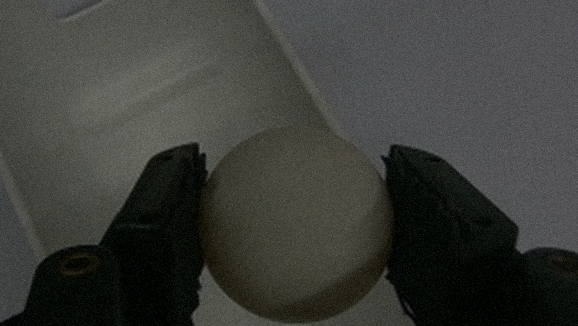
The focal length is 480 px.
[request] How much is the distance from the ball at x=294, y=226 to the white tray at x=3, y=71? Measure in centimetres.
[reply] 15.4cm
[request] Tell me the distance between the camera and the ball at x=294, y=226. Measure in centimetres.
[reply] 8.8cm
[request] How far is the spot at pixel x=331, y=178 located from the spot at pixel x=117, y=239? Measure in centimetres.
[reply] 4.2cm
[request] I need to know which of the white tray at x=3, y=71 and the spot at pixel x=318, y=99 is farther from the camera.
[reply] the white tray at x=3, y=71
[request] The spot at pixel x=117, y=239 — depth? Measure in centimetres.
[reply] 7.2cm
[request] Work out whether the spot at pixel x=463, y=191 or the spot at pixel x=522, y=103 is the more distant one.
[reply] the spot at pixel x=522, y=103
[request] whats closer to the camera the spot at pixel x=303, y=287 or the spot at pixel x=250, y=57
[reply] the spot at pixel x=303, y=287
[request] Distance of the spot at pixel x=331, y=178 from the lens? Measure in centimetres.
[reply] 9.4cm
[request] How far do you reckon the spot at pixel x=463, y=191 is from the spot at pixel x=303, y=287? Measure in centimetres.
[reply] 3.3cm
